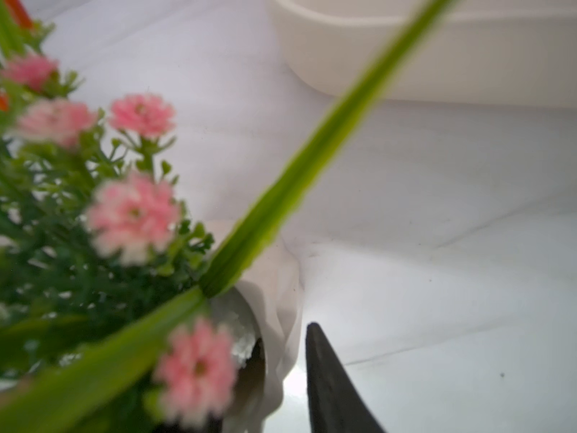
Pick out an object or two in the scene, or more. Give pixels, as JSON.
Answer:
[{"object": "flower pot", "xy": [280, 300]}]

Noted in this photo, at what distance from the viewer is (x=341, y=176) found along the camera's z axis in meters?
0.156

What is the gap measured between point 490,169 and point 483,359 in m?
0.099

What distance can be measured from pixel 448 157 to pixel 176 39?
19.6cm

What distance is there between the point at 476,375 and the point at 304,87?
0.188 metres

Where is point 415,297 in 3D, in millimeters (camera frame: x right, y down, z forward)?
(74, 44, 154)

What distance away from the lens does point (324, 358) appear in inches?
2.94

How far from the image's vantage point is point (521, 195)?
5.76 inches

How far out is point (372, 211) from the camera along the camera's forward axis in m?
0.155

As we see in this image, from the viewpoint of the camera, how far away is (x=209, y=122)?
0.165 meters

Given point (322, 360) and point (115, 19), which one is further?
point (115, 19)

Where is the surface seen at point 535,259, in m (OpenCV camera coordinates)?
(0.132, 0.021, 0.147)

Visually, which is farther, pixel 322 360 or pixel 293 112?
pixel 293 112

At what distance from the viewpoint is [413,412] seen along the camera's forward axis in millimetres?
157

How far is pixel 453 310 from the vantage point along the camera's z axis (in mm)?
152

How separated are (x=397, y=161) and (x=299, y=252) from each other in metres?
0.079

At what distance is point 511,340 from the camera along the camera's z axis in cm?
15.0
